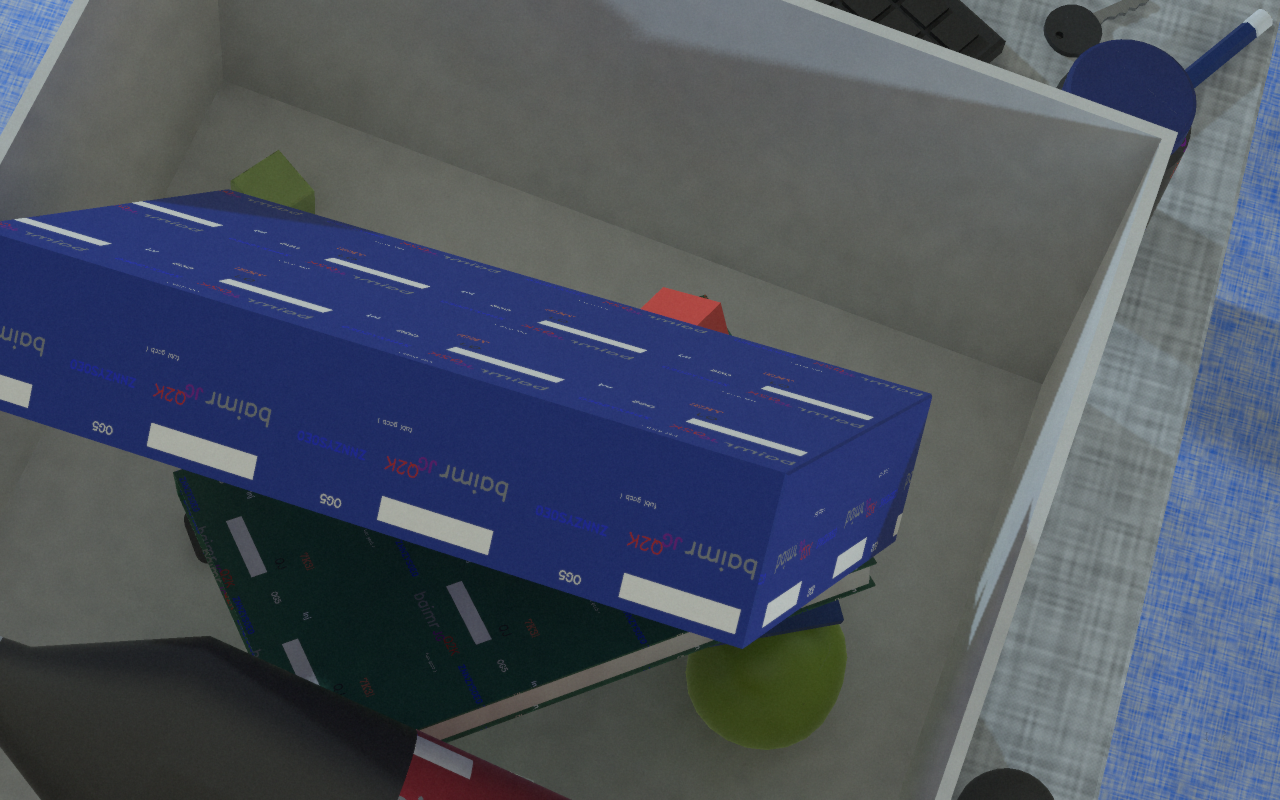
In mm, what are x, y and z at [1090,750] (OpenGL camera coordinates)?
(188, -146, -1276)

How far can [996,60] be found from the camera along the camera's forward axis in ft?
4.64

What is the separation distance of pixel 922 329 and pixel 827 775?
208 millimetres

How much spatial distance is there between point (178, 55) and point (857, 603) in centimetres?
36.7

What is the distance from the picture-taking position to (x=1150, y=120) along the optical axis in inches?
50.06

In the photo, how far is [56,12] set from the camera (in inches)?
86.29

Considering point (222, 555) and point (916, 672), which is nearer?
point (222, 555)

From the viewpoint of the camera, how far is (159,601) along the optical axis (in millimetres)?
1264

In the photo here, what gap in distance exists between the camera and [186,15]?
1.27 meters

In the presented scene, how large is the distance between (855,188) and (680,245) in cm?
12.0

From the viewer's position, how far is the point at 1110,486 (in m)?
1.33

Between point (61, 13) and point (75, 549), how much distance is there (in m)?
1.00

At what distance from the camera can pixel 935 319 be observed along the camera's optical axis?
1.33 m

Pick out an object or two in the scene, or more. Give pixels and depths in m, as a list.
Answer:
- key [1081,26]: 1.423 m

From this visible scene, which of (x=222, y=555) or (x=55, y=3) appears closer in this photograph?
(x=222, y=555)

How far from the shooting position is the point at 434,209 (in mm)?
1353

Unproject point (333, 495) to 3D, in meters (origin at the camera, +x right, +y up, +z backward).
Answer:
(-0.098, -0.031, -0.975)

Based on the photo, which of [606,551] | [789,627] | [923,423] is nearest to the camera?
[606,551]
